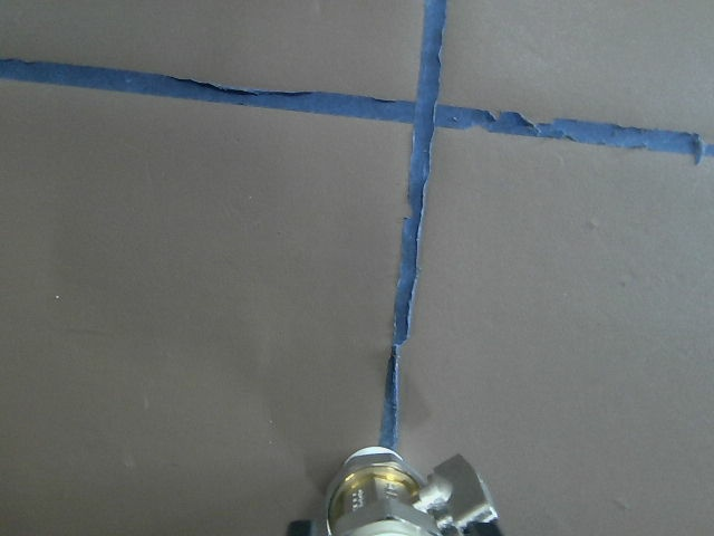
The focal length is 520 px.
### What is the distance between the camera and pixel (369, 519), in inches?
6.5 inches

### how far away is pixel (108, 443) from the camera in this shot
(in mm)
232 millimetres

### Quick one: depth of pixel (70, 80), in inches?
9.2 inches

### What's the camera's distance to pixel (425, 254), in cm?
23.4 centimetres

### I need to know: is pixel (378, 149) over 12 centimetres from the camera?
yep

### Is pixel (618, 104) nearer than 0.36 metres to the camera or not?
yep

